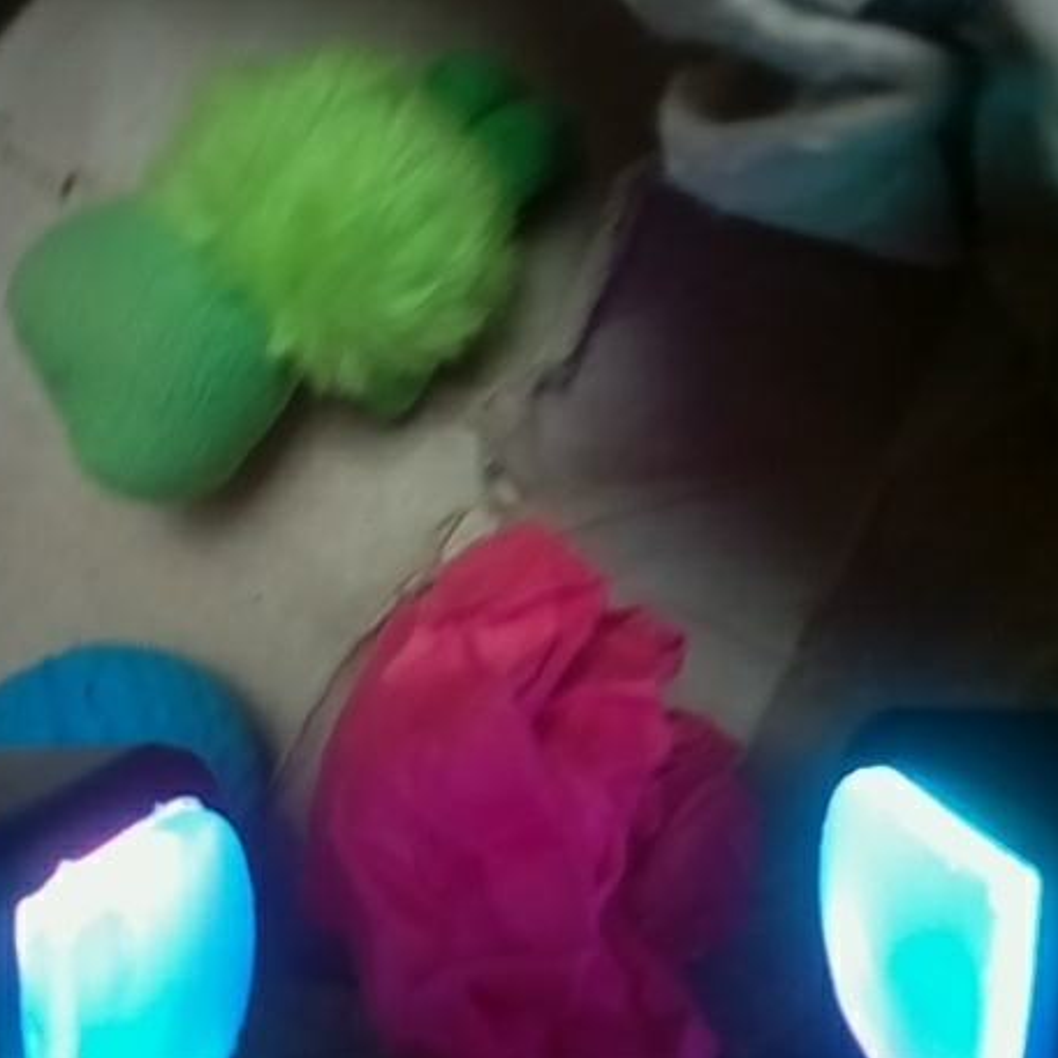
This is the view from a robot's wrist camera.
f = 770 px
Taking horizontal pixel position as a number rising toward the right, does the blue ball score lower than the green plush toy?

yes

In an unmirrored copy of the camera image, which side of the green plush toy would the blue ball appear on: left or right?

left

